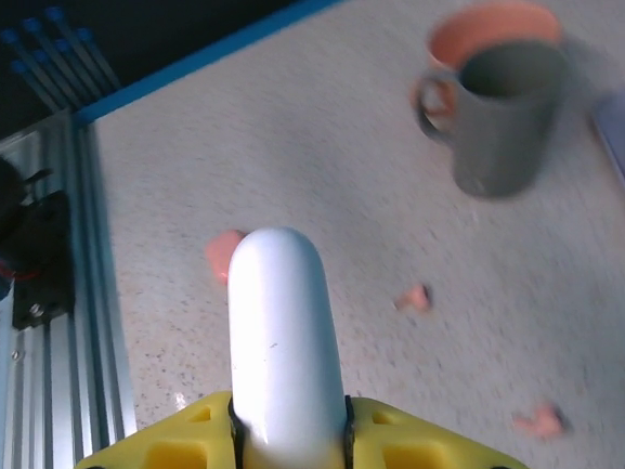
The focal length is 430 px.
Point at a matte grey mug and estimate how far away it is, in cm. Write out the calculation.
Location: (509, 83)
Endpoints: (465, 192), (502, 44)
Size in the image = √((502 - 465)² + (192 - 44)²) = 153 px
True size ≈ 12.6 cm
Distance = focal length × true size / size in the image = 430 × 12.6 / 153 = 35.4 cm
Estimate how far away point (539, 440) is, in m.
0.285
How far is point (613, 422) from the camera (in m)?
0.279
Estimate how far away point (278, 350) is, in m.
0.079
